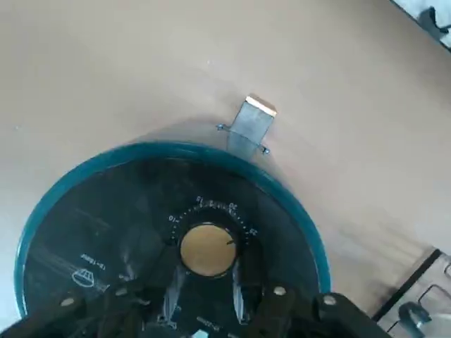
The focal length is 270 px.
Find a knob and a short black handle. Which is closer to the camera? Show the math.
Knob: pixel (208, 249), depth ≈ 14.9 cm
Short black handle: pixel (251, 124), depth ≈ 27.9 cm
Comparison: 14.9 < 27.9
Closer: knob
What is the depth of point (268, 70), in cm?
40.0
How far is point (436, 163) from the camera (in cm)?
42.4
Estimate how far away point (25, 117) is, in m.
0.417
